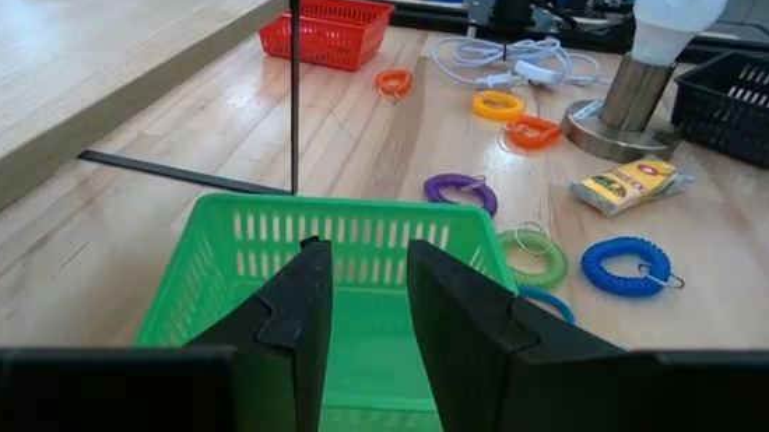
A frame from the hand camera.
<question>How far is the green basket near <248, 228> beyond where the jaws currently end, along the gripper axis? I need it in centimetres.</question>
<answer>Approximately 13.0cm.</answer>
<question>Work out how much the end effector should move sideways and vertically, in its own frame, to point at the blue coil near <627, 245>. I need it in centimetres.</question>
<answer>Right by 18.6cm, down by 8.4cm.</answer>
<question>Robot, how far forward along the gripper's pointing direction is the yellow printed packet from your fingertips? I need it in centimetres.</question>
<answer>Approximately 22.5cm.</answer>
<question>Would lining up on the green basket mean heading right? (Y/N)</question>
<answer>N.</answer>
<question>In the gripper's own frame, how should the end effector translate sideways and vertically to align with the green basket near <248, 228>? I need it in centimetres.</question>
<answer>Left by 5.6cm, down by 5.2cm.</answer>
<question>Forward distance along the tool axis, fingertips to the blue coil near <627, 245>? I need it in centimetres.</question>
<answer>Approximately 17.1cm.</answer>
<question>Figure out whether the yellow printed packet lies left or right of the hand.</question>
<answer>Right.</answer>
